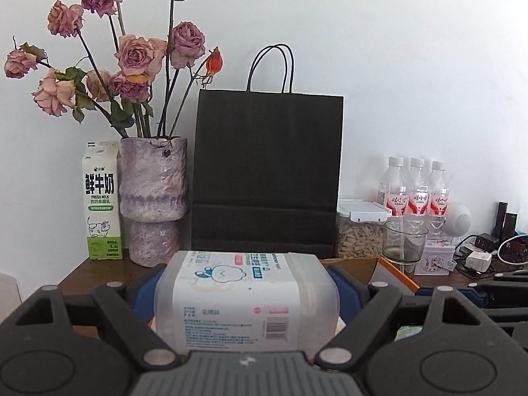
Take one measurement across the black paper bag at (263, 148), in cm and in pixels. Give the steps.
True span ~ 25.2 cm
Edge pixels: (194, 144), (340, 153)
Apparent span = sqrt((340 - 194)**2 + (153 - 144)**2) = 146 px
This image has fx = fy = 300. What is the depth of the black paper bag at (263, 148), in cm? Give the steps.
Distance from the camera = focal length * true span / apparent span = 300 * 25.2 / 146 = 51.8 cm
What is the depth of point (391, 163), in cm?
59.4
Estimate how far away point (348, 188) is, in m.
0.641
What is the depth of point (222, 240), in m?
0.539
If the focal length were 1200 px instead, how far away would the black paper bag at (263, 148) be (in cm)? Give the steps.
Distance from the camera = focal length * true span / apparent span = 1200 * 25.2 / 146 = 207.1 cm
